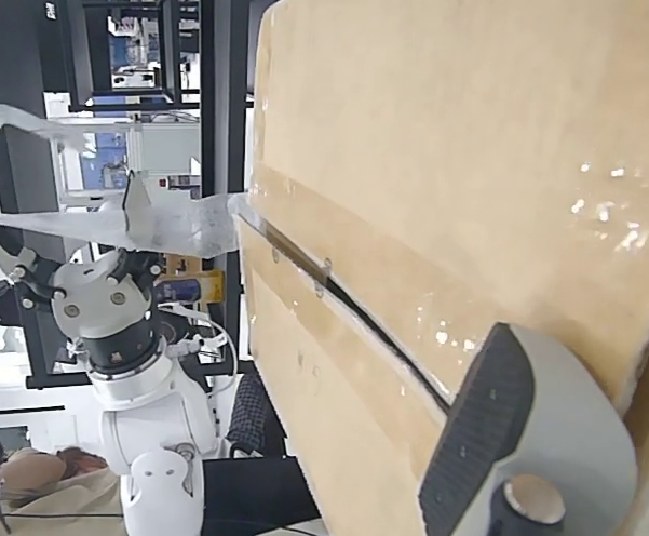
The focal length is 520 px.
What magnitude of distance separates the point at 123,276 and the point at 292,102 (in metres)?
0.191

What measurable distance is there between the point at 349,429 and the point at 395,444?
0.041 metres

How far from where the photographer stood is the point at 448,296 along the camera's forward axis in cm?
14.2

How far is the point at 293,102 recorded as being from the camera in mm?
274

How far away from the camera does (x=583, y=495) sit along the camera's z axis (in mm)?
79

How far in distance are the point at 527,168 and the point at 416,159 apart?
0.157 ft

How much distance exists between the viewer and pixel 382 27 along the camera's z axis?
0.579ft

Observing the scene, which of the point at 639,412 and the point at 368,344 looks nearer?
the point at 639,412

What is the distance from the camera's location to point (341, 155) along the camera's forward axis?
0.211 m

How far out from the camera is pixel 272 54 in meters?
0.311

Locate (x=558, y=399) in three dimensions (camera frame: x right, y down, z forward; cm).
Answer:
(3.6, 2.1, 8.6)

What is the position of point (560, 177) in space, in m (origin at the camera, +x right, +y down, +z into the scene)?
(0.043, -0.016, 0.105)

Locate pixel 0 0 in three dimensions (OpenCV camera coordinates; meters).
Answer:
(-0.435, -0.358, 0.658)

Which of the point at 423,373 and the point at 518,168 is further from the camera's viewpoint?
the point at 423,373

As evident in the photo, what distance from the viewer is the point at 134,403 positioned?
1.380 feet

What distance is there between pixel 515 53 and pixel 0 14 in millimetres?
781

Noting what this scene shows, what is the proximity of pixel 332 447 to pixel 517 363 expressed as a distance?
0.507 ft

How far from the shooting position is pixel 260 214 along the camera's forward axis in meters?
0.335

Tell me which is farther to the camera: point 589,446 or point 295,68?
point 295,68

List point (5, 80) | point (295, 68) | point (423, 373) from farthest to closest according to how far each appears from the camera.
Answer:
point (5, 80), point (295, 68), point (423, 373)

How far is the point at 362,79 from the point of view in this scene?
0.193 m

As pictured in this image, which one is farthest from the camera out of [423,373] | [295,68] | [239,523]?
[239,523]

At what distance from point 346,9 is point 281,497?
0.934 m
